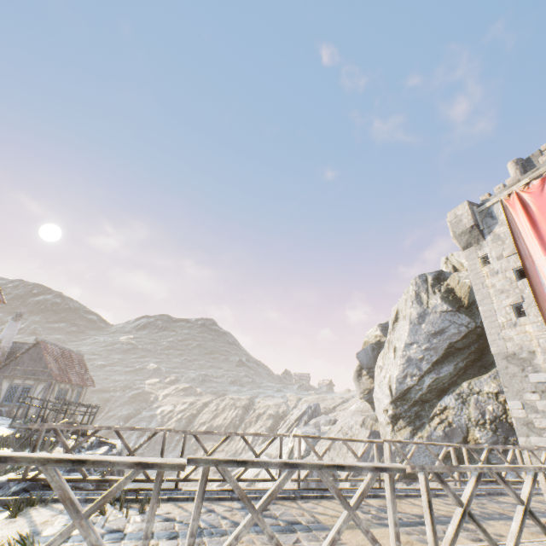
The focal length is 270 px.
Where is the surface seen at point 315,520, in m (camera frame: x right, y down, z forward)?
(0.80, 4.68, 5.16)

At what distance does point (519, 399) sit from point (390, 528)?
14423 millimetres

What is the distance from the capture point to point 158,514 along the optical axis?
490cm

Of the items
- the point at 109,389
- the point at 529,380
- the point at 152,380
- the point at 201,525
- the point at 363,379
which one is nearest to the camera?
the point at 201,525

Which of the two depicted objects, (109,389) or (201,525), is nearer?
(201,525)

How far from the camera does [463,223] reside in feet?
57.1

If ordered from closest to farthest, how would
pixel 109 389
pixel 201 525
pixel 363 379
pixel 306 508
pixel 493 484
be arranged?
pixel 201 525
pixel 306 508
pixel 493 484
pixel 363 379
pixel 109 389

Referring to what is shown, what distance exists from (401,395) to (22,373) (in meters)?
29.1

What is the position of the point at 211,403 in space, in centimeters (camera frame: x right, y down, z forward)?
(-1392, 2928, 6144)

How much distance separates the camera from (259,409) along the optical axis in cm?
5575

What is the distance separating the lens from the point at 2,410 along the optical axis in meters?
19.5

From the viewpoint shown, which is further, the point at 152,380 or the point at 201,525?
the point at 152,380

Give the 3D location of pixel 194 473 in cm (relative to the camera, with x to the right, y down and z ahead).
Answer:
(-1093, 2783, 3781)

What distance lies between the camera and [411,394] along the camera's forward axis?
61.5ft

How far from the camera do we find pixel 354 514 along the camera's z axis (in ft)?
11.1

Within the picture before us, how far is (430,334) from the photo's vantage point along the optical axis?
1912 centimetres

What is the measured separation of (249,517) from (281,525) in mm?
2545

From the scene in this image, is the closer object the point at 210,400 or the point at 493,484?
the point at 493,484

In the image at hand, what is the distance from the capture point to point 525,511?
13.7 feet

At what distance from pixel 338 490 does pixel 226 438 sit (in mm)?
4297

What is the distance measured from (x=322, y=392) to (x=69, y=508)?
83.6 metres

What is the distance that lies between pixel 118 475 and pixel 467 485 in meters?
11.4

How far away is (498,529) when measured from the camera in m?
5.41
